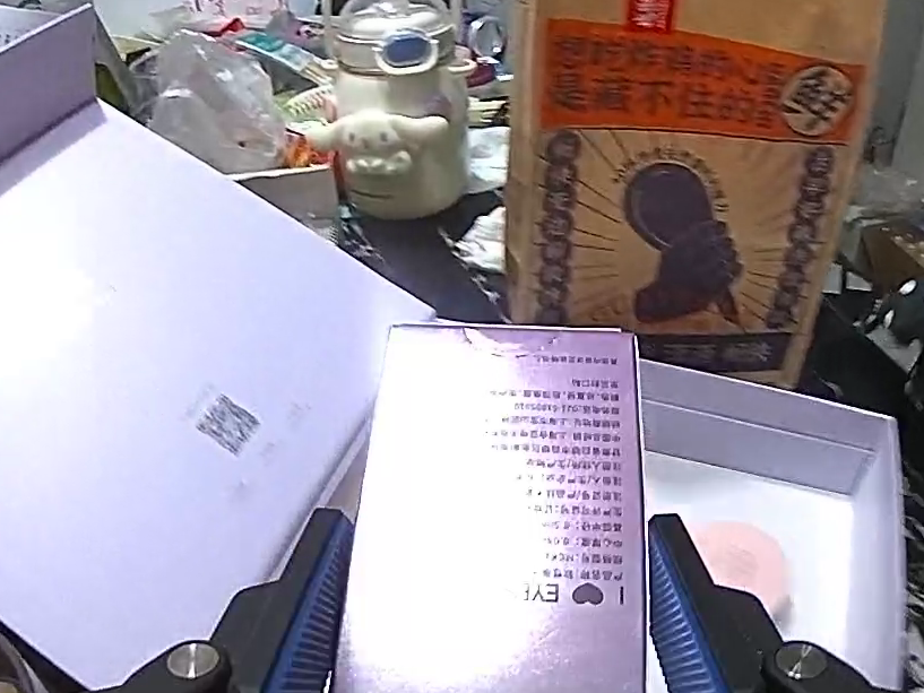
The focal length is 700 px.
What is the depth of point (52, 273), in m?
0.248
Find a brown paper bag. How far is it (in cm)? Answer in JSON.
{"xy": [696, 84], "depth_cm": 25.0}
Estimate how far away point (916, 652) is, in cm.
24.2
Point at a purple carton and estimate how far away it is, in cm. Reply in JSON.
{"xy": [489, 666], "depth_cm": 9.9}
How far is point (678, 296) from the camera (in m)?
0.313
